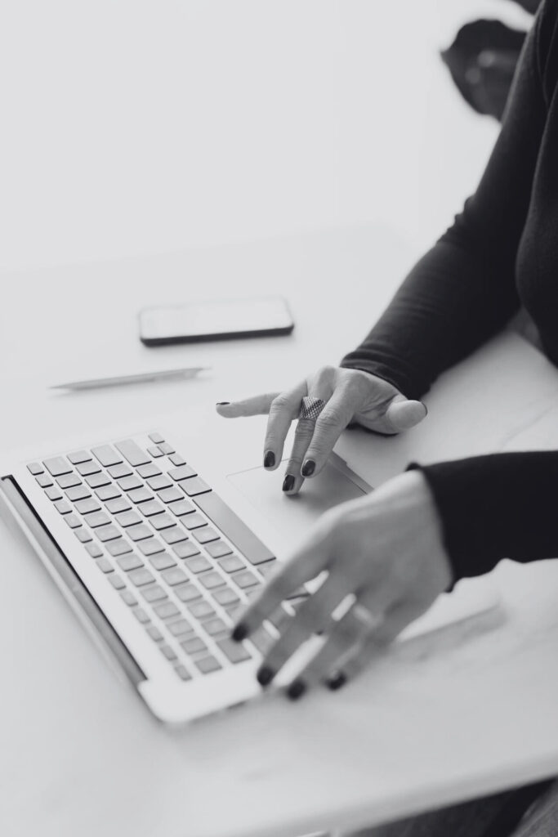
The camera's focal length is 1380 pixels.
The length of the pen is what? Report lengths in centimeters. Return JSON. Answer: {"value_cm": 14.6}
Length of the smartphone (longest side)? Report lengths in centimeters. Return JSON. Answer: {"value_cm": 14.6}
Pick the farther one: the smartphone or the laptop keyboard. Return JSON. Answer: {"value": "smartphone"}
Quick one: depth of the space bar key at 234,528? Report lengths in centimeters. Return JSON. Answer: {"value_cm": 104.7}
